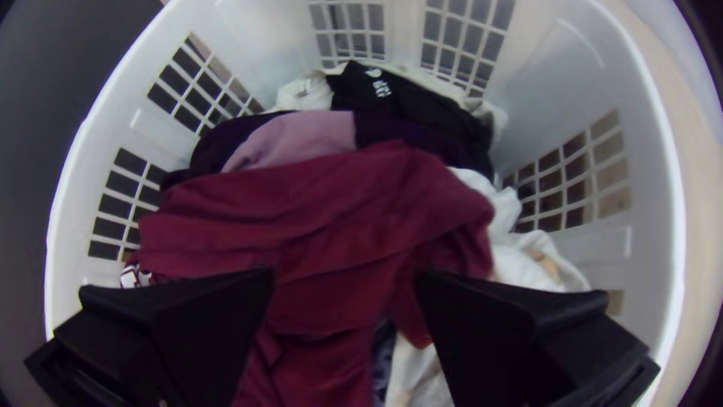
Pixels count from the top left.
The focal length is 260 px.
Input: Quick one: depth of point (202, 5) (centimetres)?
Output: 15.9 cm
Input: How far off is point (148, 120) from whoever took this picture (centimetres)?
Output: 17.4 cm
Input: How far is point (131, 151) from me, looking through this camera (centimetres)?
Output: 16.9 cm
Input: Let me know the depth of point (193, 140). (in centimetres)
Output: 23.2 cm
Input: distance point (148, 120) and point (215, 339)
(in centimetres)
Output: 21.2 cm
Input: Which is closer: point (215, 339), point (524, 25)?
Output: Point (215, 339)
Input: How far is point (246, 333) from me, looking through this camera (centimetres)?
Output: 7.9 cm
